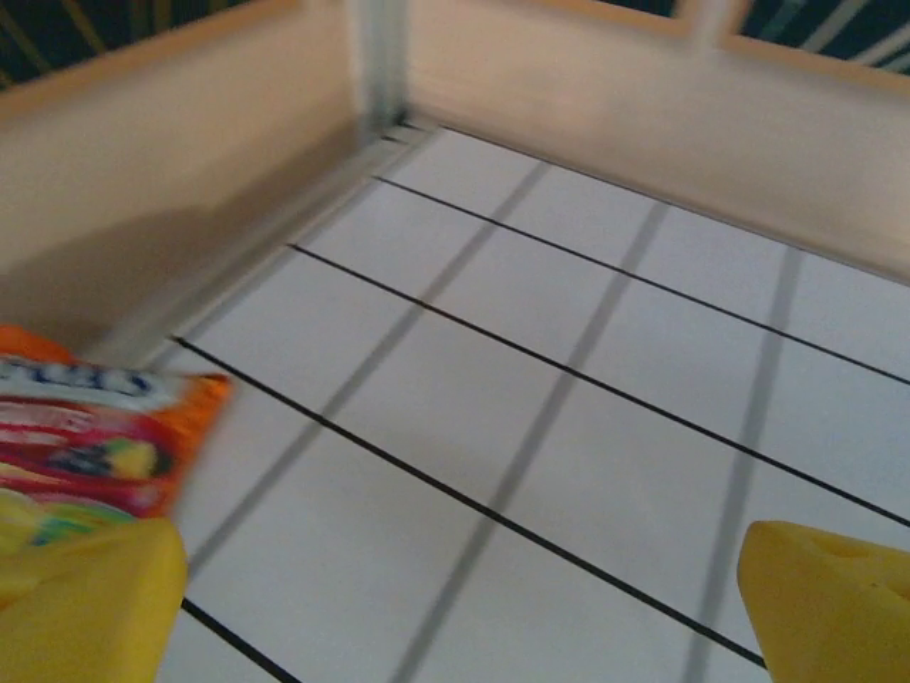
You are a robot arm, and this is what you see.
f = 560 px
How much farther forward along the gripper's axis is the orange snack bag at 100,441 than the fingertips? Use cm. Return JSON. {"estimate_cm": 12.2}
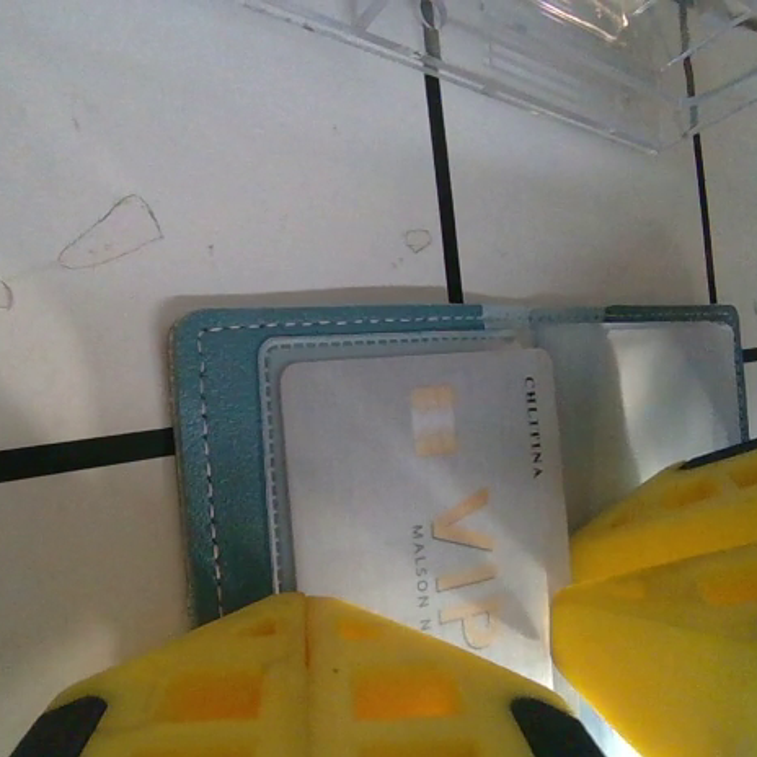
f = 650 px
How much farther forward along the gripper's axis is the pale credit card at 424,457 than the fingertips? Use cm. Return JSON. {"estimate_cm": 2.1}
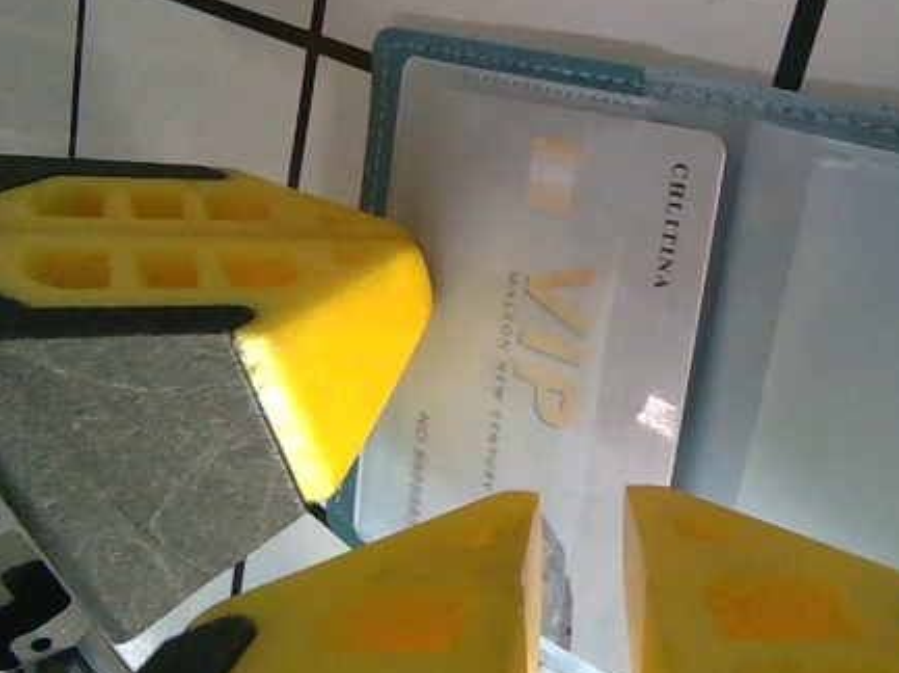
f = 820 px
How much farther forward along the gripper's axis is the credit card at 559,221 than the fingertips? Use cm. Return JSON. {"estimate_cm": 4.6}
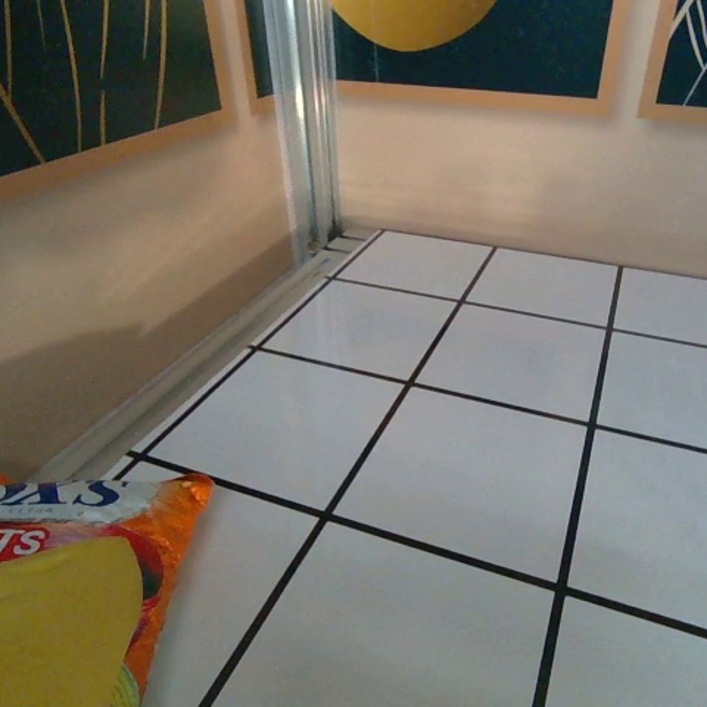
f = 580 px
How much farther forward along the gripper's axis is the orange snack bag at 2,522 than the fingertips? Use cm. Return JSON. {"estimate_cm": 8.2}
